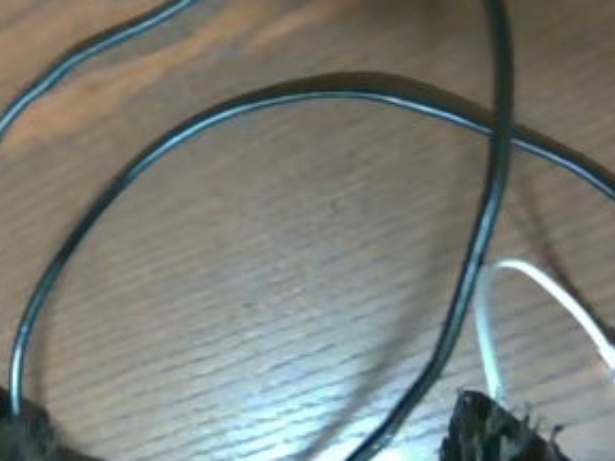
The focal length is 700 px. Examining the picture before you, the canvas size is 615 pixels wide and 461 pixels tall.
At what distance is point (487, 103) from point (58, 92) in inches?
5.81

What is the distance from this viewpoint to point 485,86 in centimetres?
21.9

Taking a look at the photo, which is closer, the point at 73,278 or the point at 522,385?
the point at 522,385

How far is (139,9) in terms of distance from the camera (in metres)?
0.235

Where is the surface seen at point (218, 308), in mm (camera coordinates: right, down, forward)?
(-31, 27, 240)

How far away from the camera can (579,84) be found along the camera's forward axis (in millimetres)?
215

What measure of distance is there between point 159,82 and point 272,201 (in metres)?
0.058

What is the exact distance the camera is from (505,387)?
22.7 centimetres

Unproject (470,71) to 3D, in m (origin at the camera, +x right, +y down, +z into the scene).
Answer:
(0.050, -0.049, 0.220)

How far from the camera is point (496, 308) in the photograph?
22.5 cm

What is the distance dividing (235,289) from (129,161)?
0.059m

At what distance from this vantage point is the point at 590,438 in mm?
224

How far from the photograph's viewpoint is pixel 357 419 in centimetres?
23.5

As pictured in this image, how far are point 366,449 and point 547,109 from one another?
4.85 inches

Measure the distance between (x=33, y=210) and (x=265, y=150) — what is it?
0.091m

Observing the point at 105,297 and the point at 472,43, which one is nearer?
the point at 472,43

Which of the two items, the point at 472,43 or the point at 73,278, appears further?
the point at 73,278

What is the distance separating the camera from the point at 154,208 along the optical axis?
0.241 metres

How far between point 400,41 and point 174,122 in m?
0.080

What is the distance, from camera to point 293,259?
0.768 ft

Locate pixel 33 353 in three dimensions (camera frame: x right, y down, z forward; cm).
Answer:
(-10.4, 4.7, 25.4)
